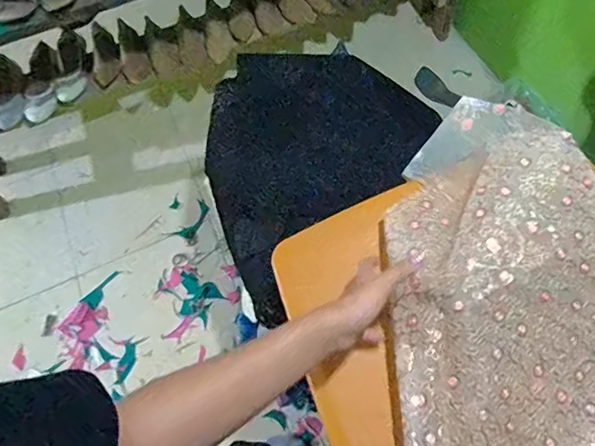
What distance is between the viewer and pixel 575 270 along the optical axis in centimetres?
53.4

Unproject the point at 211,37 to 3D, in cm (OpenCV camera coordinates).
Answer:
(-27.0, -59.3, 158.2)

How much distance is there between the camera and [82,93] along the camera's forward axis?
4.776 feet

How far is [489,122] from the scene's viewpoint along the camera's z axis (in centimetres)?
63.3

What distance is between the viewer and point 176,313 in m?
1.425

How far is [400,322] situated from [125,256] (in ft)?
3.664

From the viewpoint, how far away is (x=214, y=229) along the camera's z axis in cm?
149.5

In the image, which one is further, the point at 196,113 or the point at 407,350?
the point at 196,113

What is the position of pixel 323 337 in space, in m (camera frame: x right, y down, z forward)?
(0.025, 0.104, 0.468)

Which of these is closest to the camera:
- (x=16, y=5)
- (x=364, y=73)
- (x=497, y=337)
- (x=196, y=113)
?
(x=497, y=337)

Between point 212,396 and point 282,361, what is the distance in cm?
6.6

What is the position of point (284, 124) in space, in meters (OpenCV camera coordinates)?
(-0.023, -0.192, 0.962)

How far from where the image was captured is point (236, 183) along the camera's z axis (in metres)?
1.017

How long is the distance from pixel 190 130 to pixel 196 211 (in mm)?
452

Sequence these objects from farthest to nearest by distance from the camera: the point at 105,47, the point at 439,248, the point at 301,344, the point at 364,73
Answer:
the point at 105,47, the point at 364,73, the point at 439,248, the point at 301,344

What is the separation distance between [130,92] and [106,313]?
2.307 feet

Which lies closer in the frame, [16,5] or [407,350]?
[407,350]

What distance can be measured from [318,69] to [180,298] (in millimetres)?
793

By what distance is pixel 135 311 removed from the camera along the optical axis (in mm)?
1442

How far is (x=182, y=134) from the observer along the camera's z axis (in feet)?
6.070

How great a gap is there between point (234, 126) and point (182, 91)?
79.8 cm

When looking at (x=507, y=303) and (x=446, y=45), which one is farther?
(x=446, y=45)

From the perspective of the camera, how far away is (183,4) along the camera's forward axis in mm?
1523
